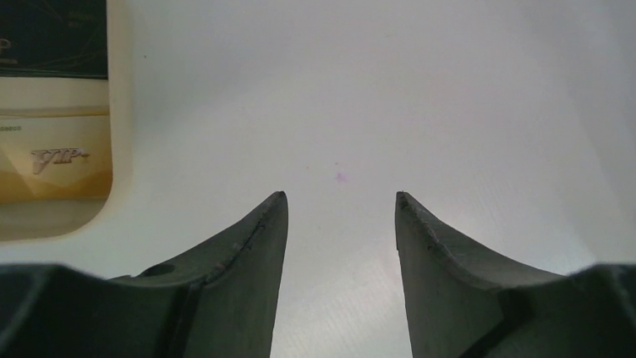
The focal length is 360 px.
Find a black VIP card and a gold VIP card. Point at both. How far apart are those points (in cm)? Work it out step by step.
Black VIP card: at (45, 27), depth ≈ 24.2 cm
Gold VIP card: at (47, 152), depth ≈ 24.2 cm
Difference across the image ≈ 8.4 cm
Depth difference = 24.2 - 24.2 = 0.0 cm
Straight-line distance = √(difference across the image² + depth difference²) = √(8.4² + 0.0²) = 8.4 cm
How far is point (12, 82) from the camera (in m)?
0.241
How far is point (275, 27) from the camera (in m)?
0.289
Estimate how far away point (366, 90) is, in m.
0.309
